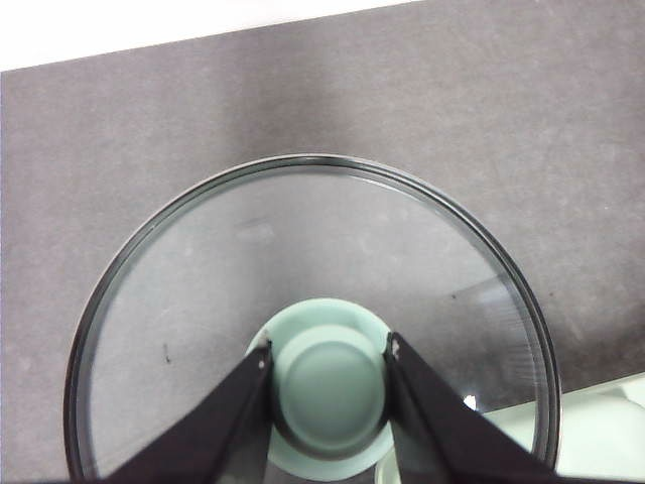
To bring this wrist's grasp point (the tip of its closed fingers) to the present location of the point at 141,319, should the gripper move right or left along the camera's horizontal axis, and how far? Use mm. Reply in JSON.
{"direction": "left", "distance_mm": 65}

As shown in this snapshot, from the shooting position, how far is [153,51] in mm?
430

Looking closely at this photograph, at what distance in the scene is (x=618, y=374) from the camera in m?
0.360

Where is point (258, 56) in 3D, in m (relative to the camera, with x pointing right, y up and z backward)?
(-0.067, 0.175, -0.433)

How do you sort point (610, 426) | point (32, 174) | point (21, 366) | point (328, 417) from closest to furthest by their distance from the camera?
point (328, 417) → point (610, 426) → point (21, 366) → point (32, 174)

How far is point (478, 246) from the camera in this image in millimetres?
167

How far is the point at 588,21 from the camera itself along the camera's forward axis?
0.458 m

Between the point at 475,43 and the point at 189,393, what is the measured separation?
1.332ft

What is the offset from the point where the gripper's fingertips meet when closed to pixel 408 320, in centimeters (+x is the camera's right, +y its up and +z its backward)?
(6.1, -3.2, -23.8)

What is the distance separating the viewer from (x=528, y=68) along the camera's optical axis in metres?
0.440

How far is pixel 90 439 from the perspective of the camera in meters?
0.142

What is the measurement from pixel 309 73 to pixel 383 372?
1.227ft

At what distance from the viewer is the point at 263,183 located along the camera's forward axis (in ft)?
0.557

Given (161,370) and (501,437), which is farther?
(161,370)

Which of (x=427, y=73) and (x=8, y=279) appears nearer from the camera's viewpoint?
(x=8, y=279)

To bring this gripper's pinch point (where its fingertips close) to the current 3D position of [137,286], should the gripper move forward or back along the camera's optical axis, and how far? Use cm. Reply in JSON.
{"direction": "forward", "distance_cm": 3.4}

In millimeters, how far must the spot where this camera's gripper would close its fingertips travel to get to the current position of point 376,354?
17

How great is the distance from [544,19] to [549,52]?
40 mm

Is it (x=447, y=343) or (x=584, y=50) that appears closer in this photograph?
(x=447, y=343)

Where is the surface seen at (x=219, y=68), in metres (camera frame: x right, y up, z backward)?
(-0.103, 0.162, -0.427)

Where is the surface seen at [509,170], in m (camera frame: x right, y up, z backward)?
(0.159, 0.064, -0.408)

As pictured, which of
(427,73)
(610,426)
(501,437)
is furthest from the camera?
(427,73)

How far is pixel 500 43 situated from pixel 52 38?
16.10 inches

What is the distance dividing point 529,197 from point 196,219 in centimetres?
32.6

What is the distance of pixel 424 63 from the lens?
43.7 centimetres

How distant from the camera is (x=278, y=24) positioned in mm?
444

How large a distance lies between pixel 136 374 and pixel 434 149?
1.011ft
